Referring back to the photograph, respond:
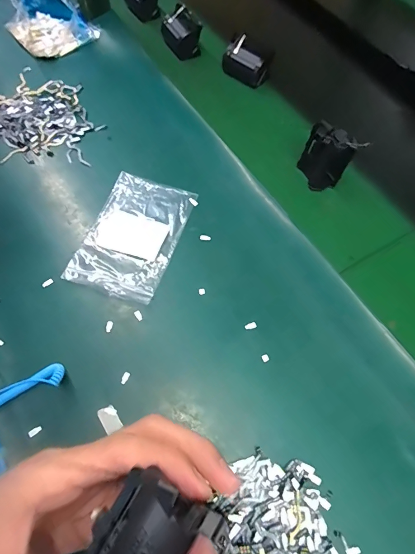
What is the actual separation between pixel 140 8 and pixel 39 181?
14.40 inches

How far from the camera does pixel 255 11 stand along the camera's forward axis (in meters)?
0.849

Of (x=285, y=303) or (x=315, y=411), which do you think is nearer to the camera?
(x=315, y=411)

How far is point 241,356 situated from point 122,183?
247mm

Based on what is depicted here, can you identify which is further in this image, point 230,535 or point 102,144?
point 102,144

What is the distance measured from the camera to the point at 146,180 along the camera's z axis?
443 mm

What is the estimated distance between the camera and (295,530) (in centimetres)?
28.4

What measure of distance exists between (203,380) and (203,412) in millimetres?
29

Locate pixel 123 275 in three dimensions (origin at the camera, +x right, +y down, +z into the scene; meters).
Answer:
(-0.089, -0.002, 0.383)

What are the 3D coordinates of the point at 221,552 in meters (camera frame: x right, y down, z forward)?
(0.011, 0.214, 0.280)

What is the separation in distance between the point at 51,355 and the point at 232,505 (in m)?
0.211

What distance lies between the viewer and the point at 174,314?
1.210 feet

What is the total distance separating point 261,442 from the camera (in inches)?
12.60

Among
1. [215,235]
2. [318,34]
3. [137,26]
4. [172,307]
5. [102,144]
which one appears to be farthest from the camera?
[318,34]

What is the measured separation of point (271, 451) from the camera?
0.316 metres

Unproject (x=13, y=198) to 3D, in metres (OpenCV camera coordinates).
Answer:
(-0.230, -0.093, 0.428)

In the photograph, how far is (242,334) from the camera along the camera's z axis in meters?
0.363

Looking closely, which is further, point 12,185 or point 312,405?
point 12,185

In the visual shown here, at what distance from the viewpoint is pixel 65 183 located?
1.443 ft

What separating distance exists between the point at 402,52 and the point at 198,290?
35.70 inches

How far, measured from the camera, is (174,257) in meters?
0.396

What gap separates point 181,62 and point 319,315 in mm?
449

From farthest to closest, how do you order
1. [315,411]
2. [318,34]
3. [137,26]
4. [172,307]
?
[318,34] > [137,26] > [172,307] > [315,411]
